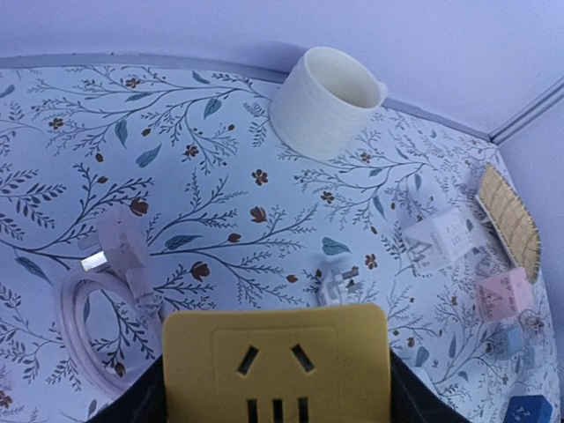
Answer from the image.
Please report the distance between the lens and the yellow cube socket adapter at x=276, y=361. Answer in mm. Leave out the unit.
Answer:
67
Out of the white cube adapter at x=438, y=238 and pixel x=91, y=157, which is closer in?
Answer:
pixel x=91, y=157
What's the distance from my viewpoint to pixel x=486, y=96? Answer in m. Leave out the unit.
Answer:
0.474
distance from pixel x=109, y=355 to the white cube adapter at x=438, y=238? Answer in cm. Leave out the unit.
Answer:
31.4
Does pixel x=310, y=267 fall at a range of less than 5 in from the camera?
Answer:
Nope.
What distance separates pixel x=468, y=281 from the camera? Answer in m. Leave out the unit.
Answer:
0.348
